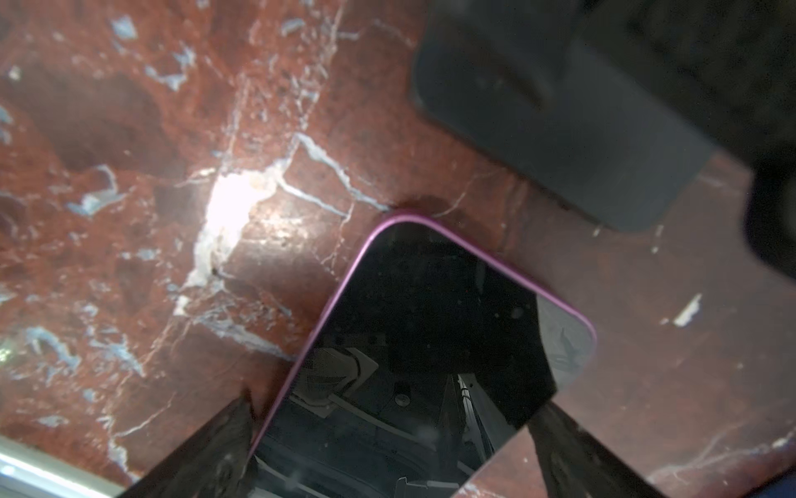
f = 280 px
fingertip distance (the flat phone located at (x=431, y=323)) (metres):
0.037
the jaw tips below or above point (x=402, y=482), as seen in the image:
above
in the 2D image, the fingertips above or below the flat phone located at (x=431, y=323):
below
